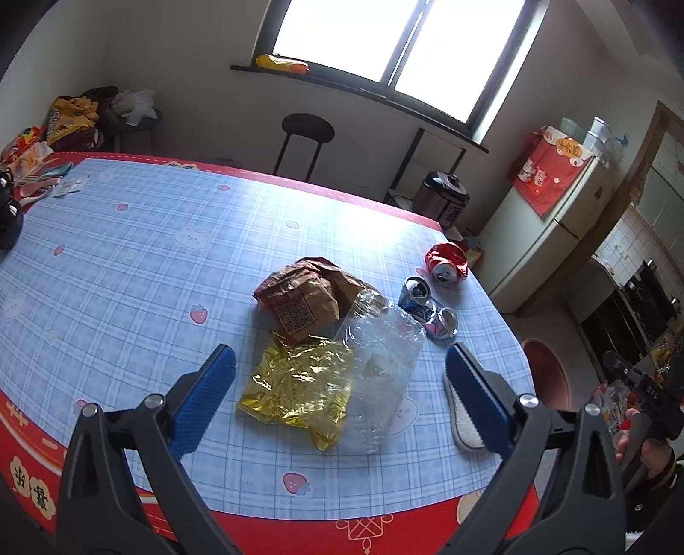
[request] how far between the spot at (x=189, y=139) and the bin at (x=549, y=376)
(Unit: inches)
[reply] 70.4 in
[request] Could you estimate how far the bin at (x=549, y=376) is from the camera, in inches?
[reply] 21.1 in
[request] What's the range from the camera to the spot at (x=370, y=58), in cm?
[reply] 105.9 cm
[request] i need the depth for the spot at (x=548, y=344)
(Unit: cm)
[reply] 178.8 cm
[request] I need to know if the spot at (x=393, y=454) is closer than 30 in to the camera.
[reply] yes
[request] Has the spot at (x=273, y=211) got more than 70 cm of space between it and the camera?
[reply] no
